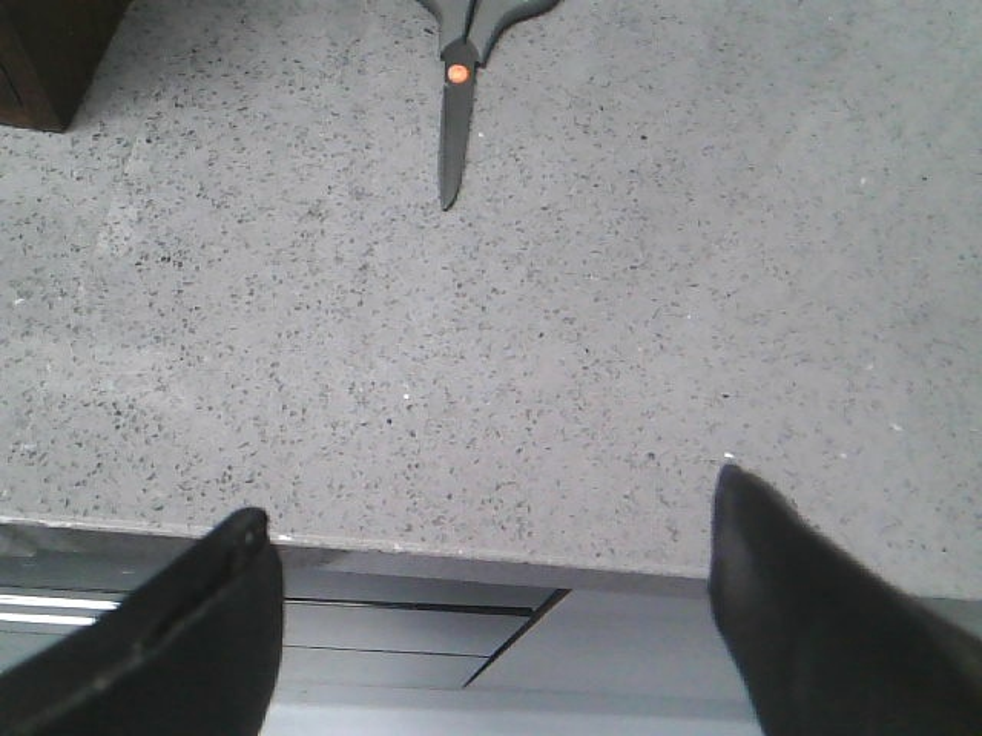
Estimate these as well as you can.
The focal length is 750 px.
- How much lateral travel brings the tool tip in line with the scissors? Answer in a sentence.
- The sideways correction needed to align the end effector with the scissors is 0.013 metres to the left.
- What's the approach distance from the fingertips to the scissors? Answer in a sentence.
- The forward distance from the fingertips along the gripper's axis to the scissors is 0.320 metres.
